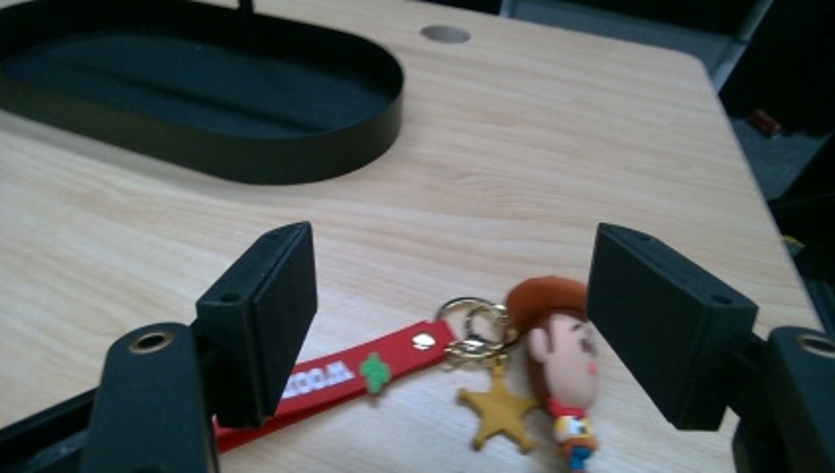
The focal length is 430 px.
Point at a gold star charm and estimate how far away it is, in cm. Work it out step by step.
Pixel: (503, 408)
Edges: (495, 434), (501, 361)
Size in the image = √((501 - 495)² + (434 - 361)²) = 73 px
Physical size ≈ 2.6 cm
Depth = focal length · physical size / size in the image = 430 · 2.6 / 73 = 15.3 cm
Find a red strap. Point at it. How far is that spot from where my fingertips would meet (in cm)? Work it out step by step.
Where the fingertips would meet: at (450, 261), depth ≈ 11.2 cm
Red strap: at (325, 383), depth ≈ 14.6 cm
Forward = object depth - fingertip depth = 14.6 - 11.2 = 3.4 cm
Right of the fingertips ≈ -4.0 cm
Down from the fingertips ≈ 4.4 cm
Distance = √(forward² + right² + down²) = √(3.4² + (-4.0)² + 4.4²) = 6.8 cm
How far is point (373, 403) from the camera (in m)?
0.150
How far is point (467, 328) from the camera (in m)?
0.173
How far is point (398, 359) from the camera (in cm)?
15.6
